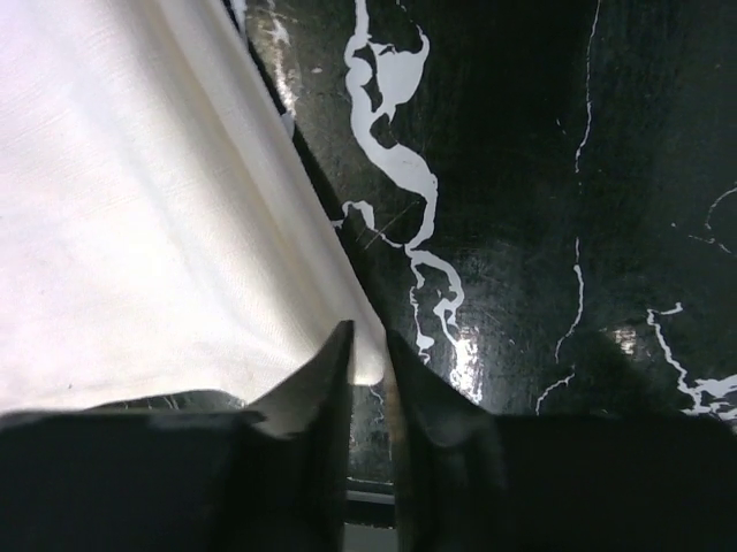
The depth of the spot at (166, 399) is 226 mm.
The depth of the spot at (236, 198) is 139 mm.
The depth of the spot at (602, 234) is 141 mm.
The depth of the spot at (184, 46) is 122 mm.
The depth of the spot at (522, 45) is 116 mm.
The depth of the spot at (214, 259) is 153 mm.
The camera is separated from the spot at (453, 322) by 170 mm.
